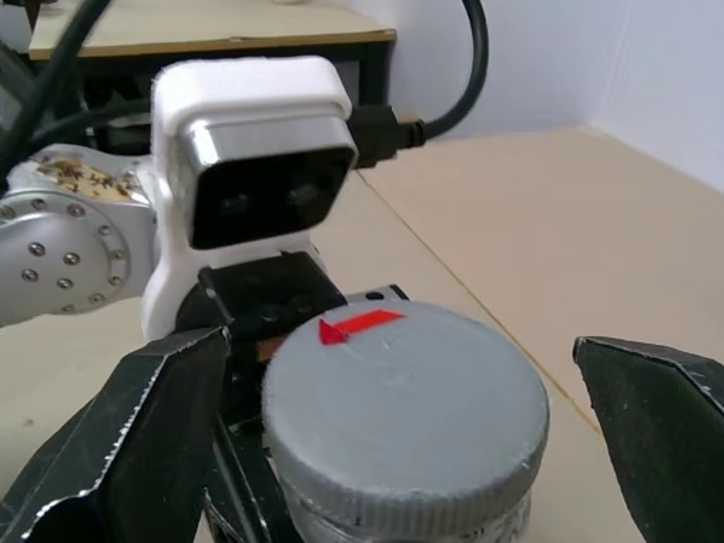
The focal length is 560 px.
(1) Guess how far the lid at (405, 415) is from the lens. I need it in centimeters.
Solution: 8.7 centimeters.
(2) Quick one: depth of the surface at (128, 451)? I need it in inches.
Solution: 2.4 inches.
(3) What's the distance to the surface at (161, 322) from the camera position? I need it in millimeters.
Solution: 175 millimeters.
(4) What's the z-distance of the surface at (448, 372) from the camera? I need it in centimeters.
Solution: 9.5 centimeters.
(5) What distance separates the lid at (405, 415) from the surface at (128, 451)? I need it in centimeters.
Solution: 4.1 centimeters.
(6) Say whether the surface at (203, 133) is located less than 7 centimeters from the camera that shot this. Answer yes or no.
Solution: No.
